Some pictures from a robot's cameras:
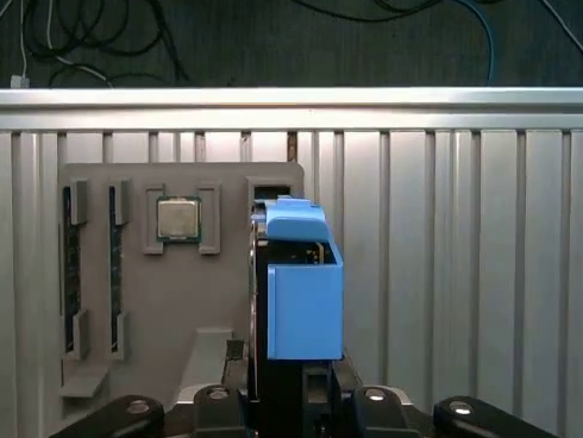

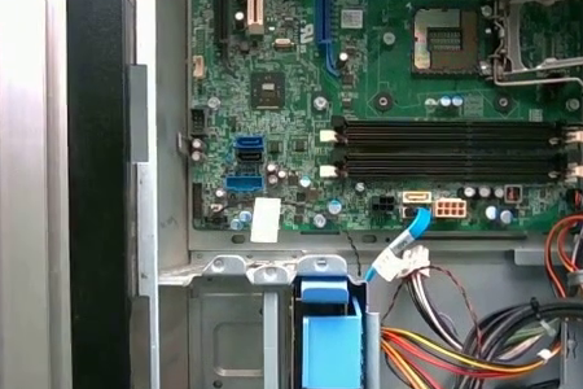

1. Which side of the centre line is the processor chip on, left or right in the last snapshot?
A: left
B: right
B
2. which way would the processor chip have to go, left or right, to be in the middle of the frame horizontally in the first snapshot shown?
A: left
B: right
B
